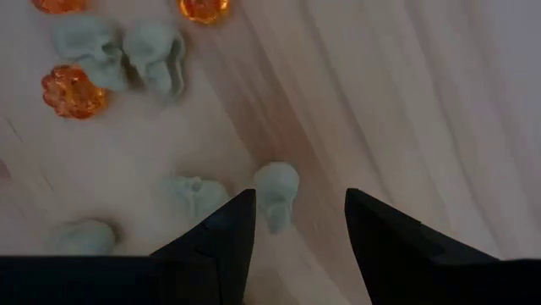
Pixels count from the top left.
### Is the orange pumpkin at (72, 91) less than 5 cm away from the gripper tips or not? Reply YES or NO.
NO.

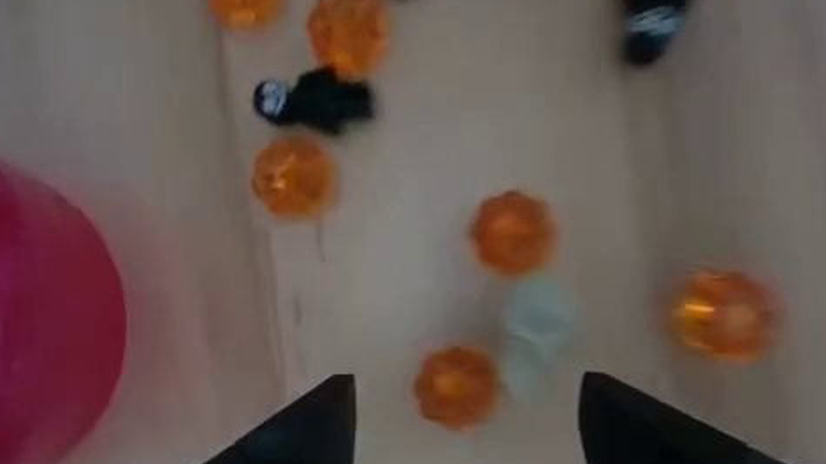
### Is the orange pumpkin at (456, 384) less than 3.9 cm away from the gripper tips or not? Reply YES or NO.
NO.

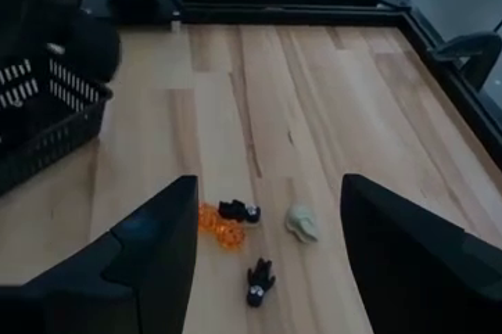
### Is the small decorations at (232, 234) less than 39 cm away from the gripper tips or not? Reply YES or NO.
YES.

